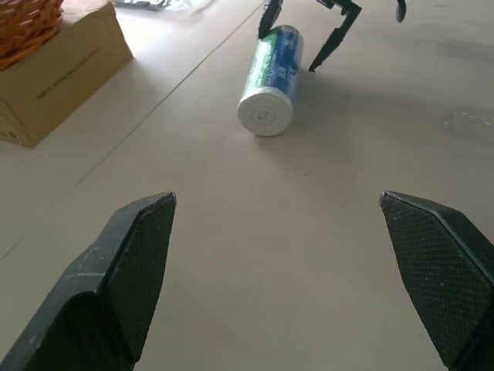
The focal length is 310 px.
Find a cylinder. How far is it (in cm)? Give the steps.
Pixel: (265, 111)
Endpoints: (248, 77), (295, 83)
Apparent size = sqrt((295 - 248)**2 + (83 - 77)**2) = 47 px
Real size ~ 4.8 cm
Distance = focal length * real size / apparent size = 310 * 4.8 / 47 = 31.7 cm
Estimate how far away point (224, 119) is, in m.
0.34
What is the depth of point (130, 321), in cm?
6.4
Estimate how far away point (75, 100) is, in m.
0.37
